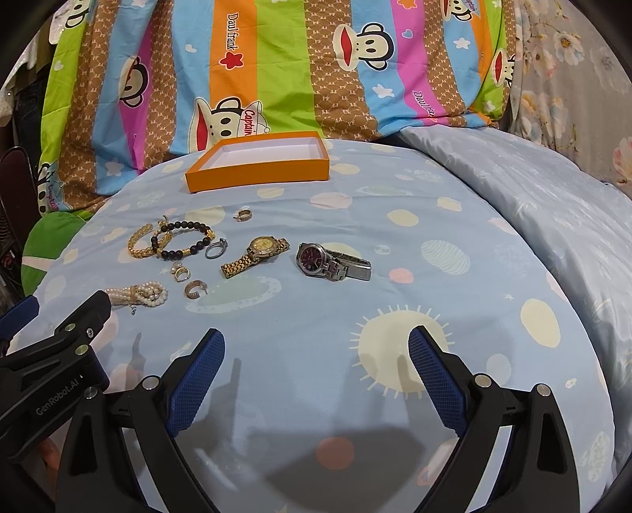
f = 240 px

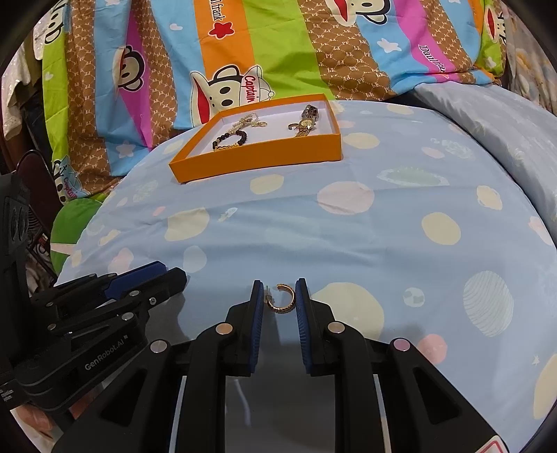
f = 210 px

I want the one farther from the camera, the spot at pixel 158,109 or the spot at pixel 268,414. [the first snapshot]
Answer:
the spot at pixel 158,109
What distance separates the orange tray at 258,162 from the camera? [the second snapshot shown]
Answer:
approximately 22.8 cm
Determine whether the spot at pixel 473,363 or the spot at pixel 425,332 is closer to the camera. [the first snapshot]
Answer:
the spot at pixel 425,332
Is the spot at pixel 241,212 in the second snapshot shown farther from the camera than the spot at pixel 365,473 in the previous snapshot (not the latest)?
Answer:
yes
